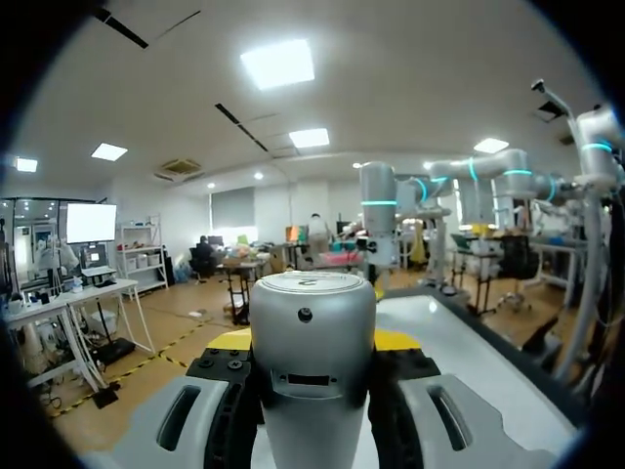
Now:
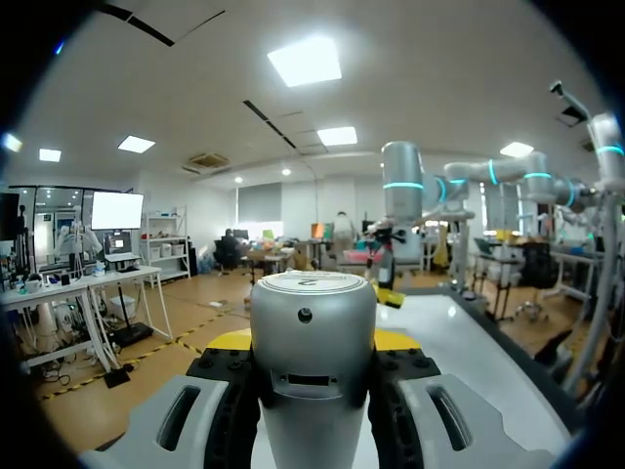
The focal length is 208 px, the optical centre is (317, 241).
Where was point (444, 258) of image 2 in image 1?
[421, 255]
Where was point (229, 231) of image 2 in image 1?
[203, 238]
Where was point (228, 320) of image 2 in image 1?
[209, 330]
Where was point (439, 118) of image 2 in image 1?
[413, 117]
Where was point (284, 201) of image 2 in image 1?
[257, 206]
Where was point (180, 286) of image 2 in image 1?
[158, 298]
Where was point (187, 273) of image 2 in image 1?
[165, 283]
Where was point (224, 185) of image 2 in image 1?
[197, 191]
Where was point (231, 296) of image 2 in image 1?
[210, 305]
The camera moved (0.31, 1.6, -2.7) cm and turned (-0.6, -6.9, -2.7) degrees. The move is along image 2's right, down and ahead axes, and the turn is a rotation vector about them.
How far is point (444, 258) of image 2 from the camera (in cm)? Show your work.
In image 1: (421, 255)
Lens distortion: too large to triangulate
Depth by eye ≈ 358.4 cm
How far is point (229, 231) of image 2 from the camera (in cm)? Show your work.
In image 1: (203, 238)
Lens distortion: too large to triangulate
Depth by eye ≈ 540.4 cm
